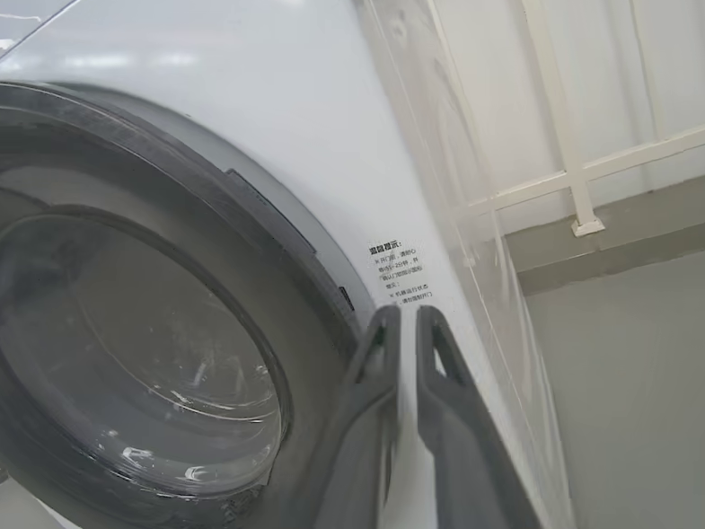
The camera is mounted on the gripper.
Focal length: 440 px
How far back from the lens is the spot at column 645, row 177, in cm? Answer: Approximately 105.3 centimetres.
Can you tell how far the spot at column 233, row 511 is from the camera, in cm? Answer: Close to 40.9 centimetres.
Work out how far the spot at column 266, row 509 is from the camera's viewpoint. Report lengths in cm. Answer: 38.4 centimetres or so.
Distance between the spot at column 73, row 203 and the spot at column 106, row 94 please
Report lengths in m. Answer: Roughly 0.073 metres in a straight line.
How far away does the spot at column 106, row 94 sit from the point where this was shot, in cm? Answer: Roughly 27.9 centimetres.
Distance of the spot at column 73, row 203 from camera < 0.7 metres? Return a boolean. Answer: true
